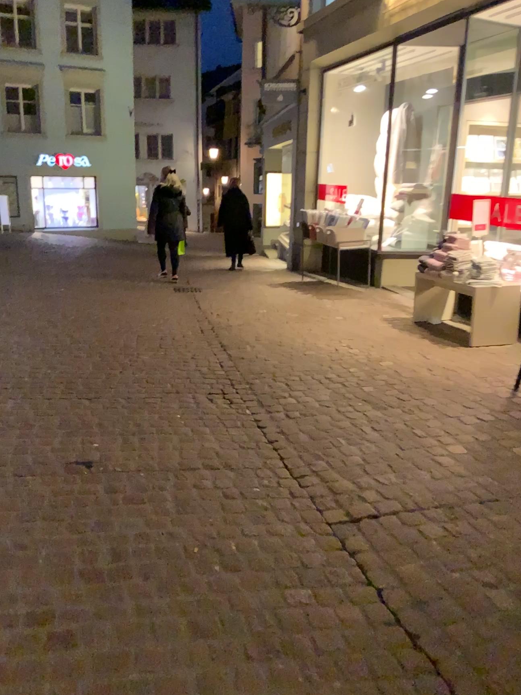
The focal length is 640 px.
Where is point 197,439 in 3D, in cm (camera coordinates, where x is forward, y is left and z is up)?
(339, 34, -49)

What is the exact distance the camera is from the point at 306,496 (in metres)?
2.82

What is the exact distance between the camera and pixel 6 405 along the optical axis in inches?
142

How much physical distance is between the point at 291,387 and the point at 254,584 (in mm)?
2167

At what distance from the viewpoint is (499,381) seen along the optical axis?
4.32 m

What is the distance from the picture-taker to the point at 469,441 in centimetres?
338

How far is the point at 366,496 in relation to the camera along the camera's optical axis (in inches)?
111

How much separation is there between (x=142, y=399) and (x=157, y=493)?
4.05 feet

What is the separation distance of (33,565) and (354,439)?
1820 millimetres

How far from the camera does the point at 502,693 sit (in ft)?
5.77

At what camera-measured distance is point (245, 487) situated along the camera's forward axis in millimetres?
2873

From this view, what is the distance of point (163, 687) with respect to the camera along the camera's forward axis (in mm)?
1700

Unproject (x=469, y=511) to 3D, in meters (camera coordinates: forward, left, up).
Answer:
(2.69, -0.87, -0.69)

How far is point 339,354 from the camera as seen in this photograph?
4952mm

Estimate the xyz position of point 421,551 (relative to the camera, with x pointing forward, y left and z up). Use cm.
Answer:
(242, -60, -76)

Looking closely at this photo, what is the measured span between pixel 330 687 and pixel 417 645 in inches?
13.4

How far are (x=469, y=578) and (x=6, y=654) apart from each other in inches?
59.6

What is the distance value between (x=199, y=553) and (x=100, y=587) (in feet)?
1.28
